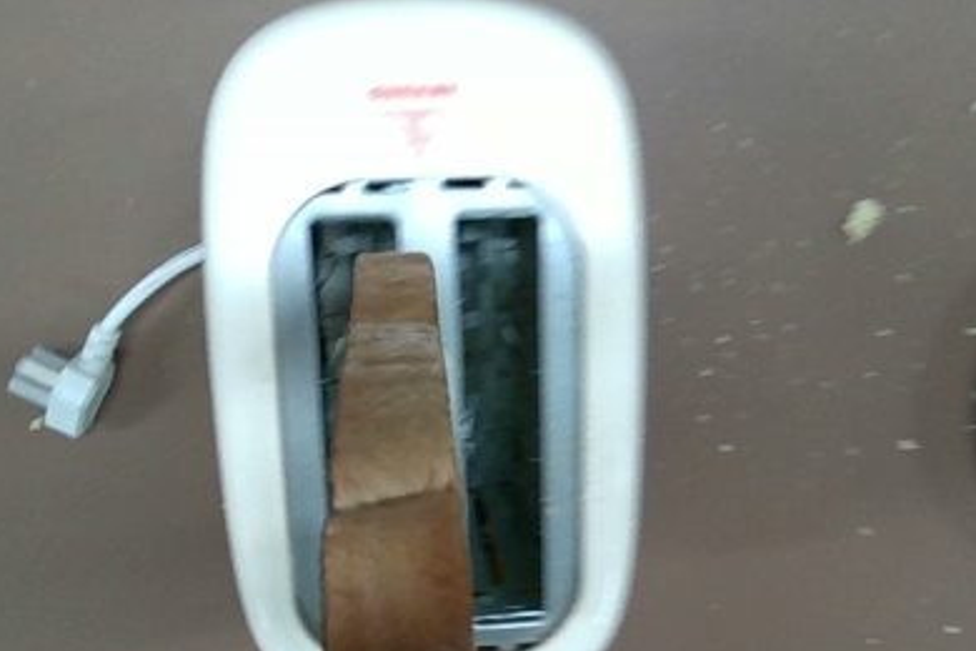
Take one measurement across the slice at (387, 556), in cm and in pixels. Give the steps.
Physical size ≈ 1.9 cm
Edges: (324, 558), (467, 555)
Size in the image = √((467 - 324)² + (558 - 555)²) = 143 px
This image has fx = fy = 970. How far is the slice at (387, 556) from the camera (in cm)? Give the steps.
Distance from the camera = focal length × physical size / size in the image = 970 × 1.9 / 143 = 12.9 cm
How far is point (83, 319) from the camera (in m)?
0.426
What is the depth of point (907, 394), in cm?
47.2
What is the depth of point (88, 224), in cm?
41.7
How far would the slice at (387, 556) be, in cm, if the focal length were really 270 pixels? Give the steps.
Distance from the camera = focal length × physical size / size in the image = 270 × 1.9 / 143 = 3.6 cm
